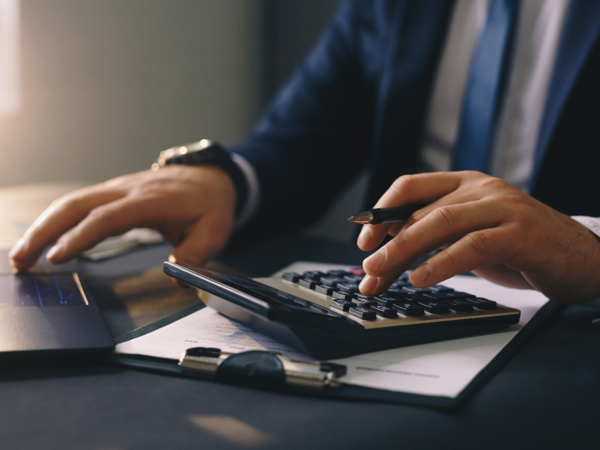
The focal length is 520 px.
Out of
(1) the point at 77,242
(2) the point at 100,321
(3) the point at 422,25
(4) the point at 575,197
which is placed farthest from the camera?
(3) the point at 422,25

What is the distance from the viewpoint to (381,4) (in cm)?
111

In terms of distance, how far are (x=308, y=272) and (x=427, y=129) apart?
0.70m

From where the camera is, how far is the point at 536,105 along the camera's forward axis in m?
0.95

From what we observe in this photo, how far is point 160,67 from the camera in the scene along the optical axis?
2031 mm

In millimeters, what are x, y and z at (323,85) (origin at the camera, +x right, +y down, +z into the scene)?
(53, -312, 1156)

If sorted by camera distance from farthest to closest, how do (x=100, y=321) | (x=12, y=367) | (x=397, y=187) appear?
(x=397, y=187) > (x=100, y=321) > (x=12, y=367)

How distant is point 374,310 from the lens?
0.38 m

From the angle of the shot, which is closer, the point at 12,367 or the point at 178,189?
the point at 12,367

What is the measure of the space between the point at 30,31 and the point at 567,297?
68.7 inches

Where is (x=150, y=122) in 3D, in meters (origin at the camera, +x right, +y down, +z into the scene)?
(-0.59, -0.41, 2.05)

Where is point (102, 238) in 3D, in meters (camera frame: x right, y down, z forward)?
(-0.23, 0.02, 0.61)

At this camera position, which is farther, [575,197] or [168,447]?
[575,197]

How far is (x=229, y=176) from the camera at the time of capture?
77cm

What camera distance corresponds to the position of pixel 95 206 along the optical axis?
0.64 meters

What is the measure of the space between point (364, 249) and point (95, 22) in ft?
5.51

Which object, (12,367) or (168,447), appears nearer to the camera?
(168,447)

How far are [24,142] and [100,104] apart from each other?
29 centimetres

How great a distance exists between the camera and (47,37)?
5.51 ft

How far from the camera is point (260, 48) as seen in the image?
242 centimetres

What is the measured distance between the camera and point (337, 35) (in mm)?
1217

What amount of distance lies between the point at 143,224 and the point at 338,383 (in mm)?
412

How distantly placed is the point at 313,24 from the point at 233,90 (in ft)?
1.52
